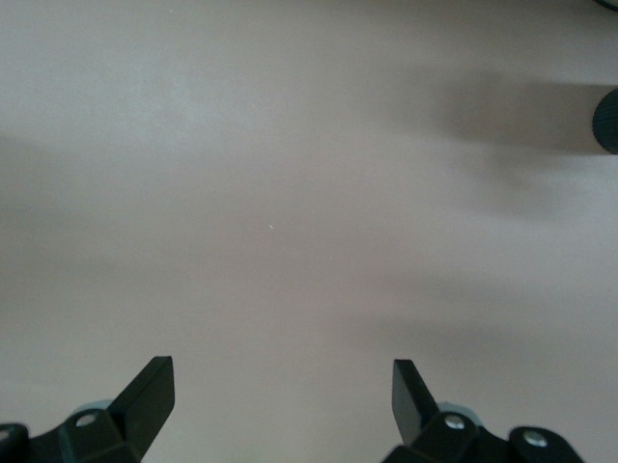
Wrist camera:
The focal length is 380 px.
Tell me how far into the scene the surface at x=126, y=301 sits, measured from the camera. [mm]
593 mm

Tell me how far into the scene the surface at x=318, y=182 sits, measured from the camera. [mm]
554 mm

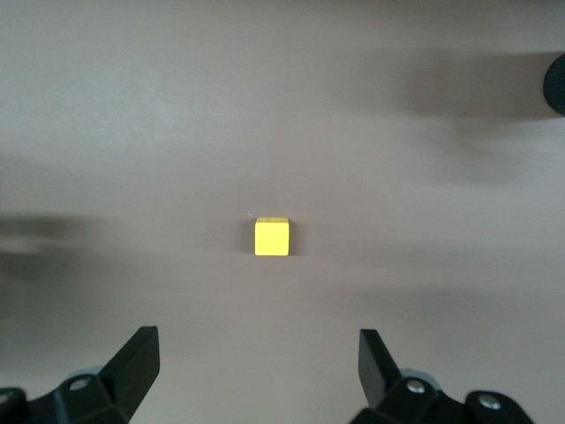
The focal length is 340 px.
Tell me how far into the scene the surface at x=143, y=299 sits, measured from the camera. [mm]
577 mm

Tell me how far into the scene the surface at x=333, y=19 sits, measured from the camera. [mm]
504 mm

